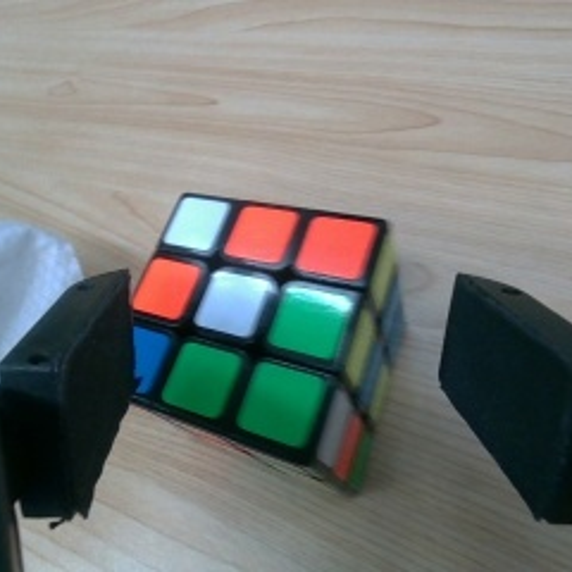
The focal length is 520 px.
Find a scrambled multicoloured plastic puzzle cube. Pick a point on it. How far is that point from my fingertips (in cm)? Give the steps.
Where the fingertips would meet: at (278, 315), depth ≈ 11.2 cm
Scrambled multicoloured plastic puzzle cube: at (268, 308), depth ≈ 11.7 cm
Forward = object depth − fingertip depth = 11.7 − 11.2 = 0.5 cm
Right of the fingertips ≈ -0.2 cm
Down from the fingertips ≈ -0.1 cm
Distance = √(forward² + right² + down²) = √(0.5² + (-0.2)² + (-0.1)²) = 0.5 cm
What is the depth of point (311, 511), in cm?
14.5
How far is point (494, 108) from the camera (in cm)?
18.4
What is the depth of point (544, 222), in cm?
15.9
